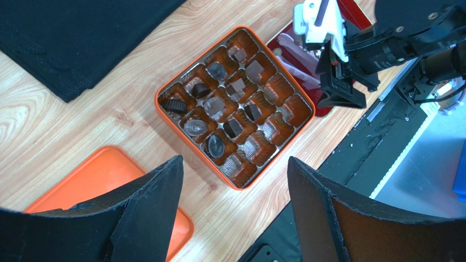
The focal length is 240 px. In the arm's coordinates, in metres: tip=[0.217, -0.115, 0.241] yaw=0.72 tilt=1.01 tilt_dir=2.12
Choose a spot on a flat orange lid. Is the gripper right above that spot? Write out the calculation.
Flat orange lid: at (93, 182)
Going straight down, the gripper lands at: (198, 160)
Gap right in the picture ≈ -0.145 m
Gap up in the picture ≈ -0.034 m
Picture right, in the arm's axes = (cos(yaw), sin(yaw)) = (cos(0.72), sin(0.72)) = (0.752, 0.659)
Picture up, in the arm's axes = (-sin(yaw), cos(yaw)) = (-0.659, 0.752)
Move = gap right × picture right + gap up × picture up = -0.145 × (0.752, 0.659) + (-0.034) × (-0.659, 0.752) = (-0.087, -0.121) m
Goal = tip + move = (0.217, -0.115) + (-0.087, -0.121) = (0.130, -0.236) m
Distance to move = √((-0.087)² + (-0.121)²) = 0.149 m
Lined up (within 0.02 m)? 0.149 ≥ 0.02, so no
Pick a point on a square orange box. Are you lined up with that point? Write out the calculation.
Square orange box: at (279, 87)
Going straight down, the gripper lands at: (198, 160)
Gap right in the picture ≈ 0.123 m
Gap up in the picture ≈ 0.119 m
Picture right, in the arm's axes = (cos(yaw), sin(yaw)) = (cos(0.72), sin(0.72)) = (0.752, 0.659)
Picture up, in the arm's axes = (-sin(yaw), cos(yaw)) = (-0.659, 0.752)
Move = gap right × picture right + gap up × picture up = 0.123 × (0.752, 0.659) + 0.119 × (-0.659, 0.752) = (0.014, 0.171) m
Goal = tip + move = (0.217, -0.115) + (0.014, 0.171) = (0.231, 0.056) m
Distance to move = √(0.014² + 0.171²) = 0.172 m
Lined up (within 0.02 m)? 0.172 ≥ 0.02, so no
